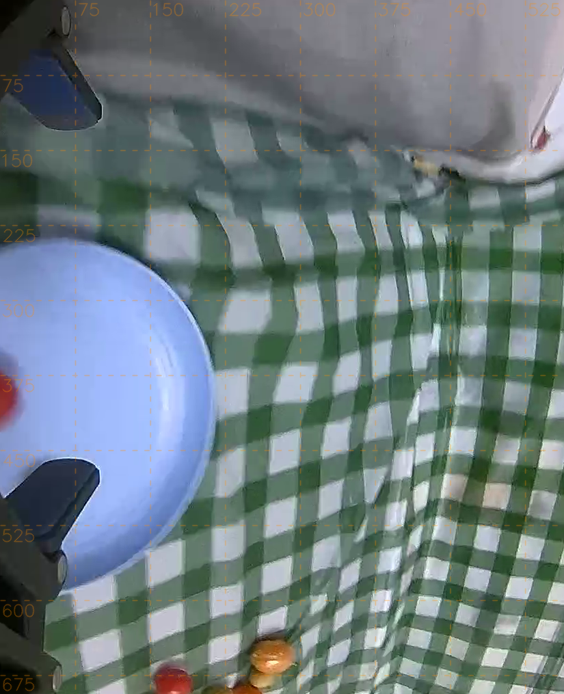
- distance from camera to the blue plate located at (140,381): 28.8 centimetres
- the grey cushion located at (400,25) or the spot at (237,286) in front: the grey cushion located at (400,25)
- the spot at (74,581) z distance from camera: 25.9 centimetres
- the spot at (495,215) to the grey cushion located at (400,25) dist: 28.8 centimetres
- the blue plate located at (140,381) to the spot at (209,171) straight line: 12.7 centimetres
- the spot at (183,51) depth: 22.8 centimetres
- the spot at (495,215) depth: 46.2 centimetres
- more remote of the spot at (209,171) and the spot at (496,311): the spot at (496,311)
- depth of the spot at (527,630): 53.9 centimetres
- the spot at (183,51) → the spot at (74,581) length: 30.3 centimetres
